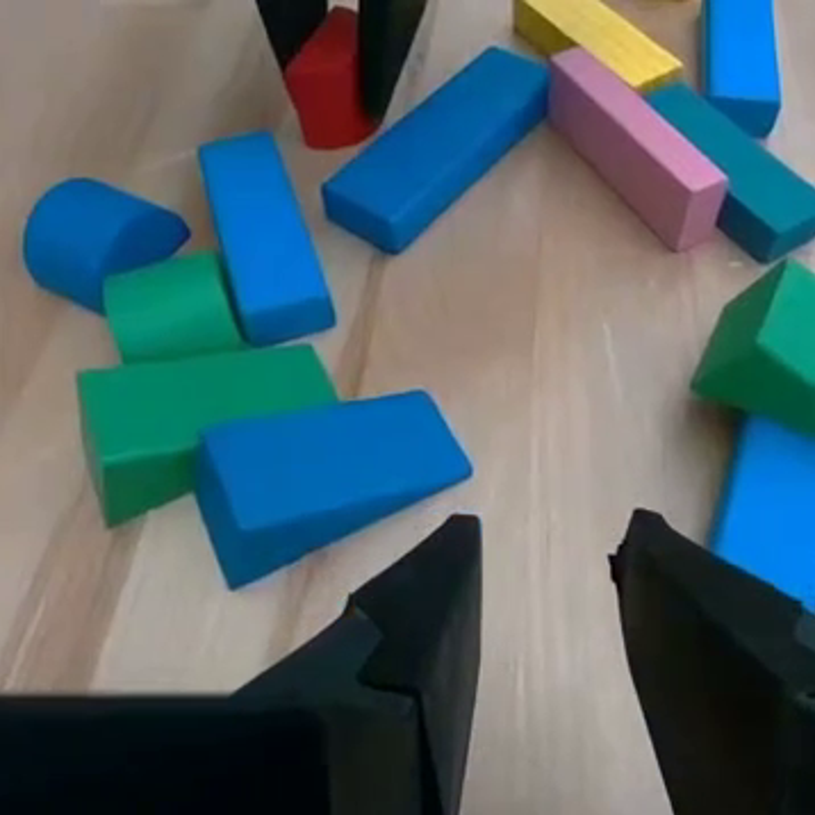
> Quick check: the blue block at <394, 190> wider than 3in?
no
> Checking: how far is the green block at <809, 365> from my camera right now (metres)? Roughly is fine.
0.16m or so.
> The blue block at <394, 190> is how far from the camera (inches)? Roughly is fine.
That's 9in.
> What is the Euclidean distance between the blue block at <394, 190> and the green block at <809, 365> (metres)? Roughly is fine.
They're about 0.13m apart.
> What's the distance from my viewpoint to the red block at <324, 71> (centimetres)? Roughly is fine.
23cm.
